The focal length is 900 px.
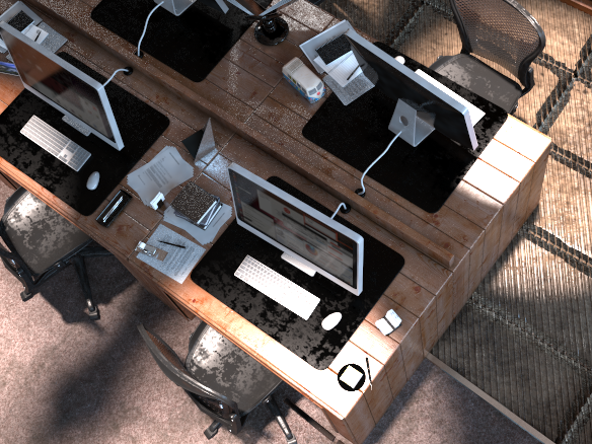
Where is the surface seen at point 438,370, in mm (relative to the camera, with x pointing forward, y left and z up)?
(4795, -768, -801)

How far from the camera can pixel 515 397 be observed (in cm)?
468

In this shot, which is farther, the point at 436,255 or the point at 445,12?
the point at 445,12

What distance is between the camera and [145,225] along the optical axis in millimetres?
4605

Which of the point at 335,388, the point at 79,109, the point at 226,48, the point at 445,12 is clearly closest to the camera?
the point at 335,388

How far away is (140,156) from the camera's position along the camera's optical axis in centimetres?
477

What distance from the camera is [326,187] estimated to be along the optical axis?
176 inches

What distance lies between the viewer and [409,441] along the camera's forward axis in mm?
4671

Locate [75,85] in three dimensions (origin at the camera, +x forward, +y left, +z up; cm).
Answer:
(445, 107, 66)

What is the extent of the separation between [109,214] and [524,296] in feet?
7.44

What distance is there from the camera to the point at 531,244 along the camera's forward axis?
5009 mm

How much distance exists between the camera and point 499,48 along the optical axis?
477cm

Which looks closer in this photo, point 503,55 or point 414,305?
point 414,305

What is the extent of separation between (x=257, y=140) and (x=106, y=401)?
1.71 metres

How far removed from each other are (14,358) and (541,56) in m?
3.62

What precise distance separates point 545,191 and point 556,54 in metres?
0.93

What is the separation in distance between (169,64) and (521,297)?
2.31m

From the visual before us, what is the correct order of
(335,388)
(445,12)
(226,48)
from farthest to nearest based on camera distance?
(445,12), (226,48), (335,388)

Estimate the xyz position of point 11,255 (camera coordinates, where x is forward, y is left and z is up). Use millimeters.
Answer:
(4507, 1402, -170)

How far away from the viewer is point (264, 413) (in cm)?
485

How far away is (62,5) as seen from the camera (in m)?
5.27

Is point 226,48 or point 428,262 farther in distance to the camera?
point 226,48

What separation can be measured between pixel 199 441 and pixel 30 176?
167 centimetres
